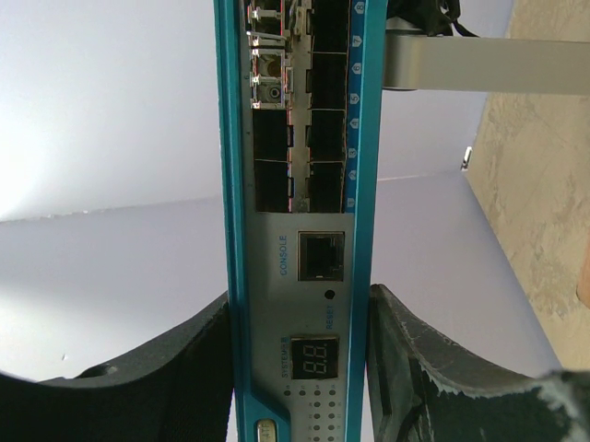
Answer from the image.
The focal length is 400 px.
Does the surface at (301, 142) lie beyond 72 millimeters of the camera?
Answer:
yes
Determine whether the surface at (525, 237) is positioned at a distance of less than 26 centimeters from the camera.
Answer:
no
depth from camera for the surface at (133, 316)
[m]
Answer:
0.625 meters or so.
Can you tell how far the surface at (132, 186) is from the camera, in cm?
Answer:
Its depth is about 74.5 centimeters.
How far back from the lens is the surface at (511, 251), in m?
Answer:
I'd estimate 0.585 meters.
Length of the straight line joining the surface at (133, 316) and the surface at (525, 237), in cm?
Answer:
It comes to 59.4 centimeters.
